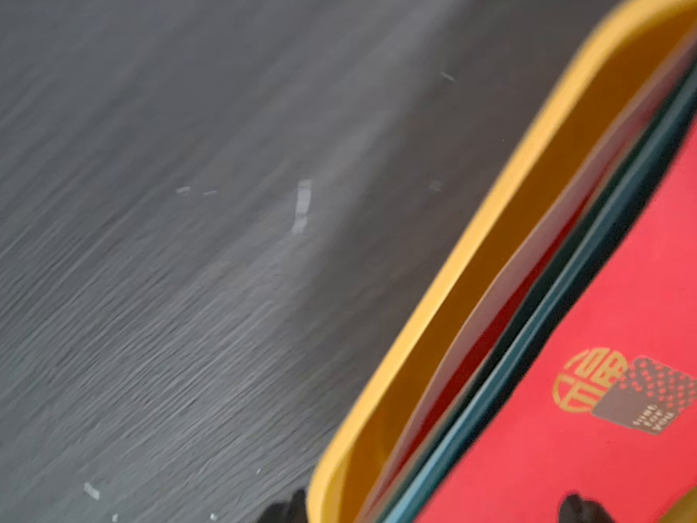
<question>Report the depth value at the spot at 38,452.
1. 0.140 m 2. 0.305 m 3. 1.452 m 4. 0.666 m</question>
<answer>2. 0.305 m</answer>
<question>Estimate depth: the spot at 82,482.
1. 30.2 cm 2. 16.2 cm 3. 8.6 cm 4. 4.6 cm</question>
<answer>1. 30.2 cm</answer>
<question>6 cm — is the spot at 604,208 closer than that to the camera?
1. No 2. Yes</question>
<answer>1. No</answer>
